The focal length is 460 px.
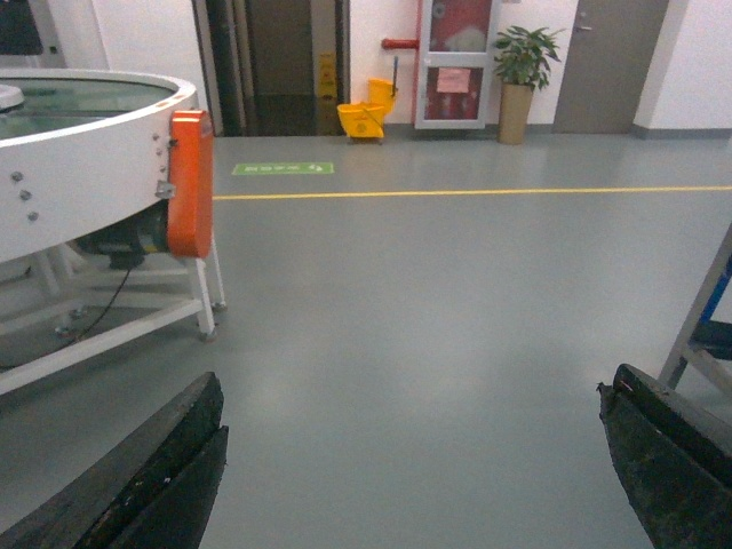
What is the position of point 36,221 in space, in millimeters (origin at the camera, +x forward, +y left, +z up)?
(1012, 748, 140)

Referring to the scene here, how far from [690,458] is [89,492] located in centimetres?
9.4

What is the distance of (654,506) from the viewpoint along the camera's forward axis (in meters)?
0.090

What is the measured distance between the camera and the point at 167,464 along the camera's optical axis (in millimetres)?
74

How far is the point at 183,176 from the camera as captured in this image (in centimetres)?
134.1

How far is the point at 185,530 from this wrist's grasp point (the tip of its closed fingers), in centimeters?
6.0

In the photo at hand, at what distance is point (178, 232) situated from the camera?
4.401 ft

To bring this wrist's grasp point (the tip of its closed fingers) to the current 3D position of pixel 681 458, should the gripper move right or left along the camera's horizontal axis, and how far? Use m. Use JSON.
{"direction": "right", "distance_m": 0.044}

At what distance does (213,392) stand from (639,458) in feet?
0.286

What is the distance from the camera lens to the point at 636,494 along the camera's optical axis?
0.320 ft

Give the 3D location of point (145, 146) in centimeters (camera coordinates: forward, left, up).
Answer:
(123.3, 61.6, 37.0)

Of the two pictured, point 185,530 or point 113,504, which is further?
point 185,530

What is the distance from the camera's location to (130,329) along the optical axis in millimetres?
1536

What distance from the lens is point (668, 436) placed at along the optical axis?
8.2cm

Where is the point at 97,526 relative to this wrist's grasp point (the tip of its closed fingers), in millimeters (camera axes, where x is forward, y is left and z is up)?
(-40, 45, -9)

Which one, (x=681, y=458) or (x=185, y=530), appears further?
(x=185, y=530)

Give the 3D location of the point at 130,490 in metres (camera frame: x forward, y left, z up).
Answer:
(0.069, 0.037, -0.031)

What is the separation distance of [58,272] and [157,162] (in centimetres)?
75.4

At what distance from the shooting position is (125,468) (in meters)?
0.072

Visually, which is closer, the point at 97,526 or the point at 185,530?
the point at 97,526

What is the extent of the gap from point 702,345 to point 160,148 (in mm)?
1665

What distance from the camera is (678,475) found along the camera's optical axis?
0.263ft

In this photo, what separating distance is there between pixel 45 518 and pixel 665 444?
9.9 cm

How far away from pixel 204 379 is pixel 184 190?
1387 mm
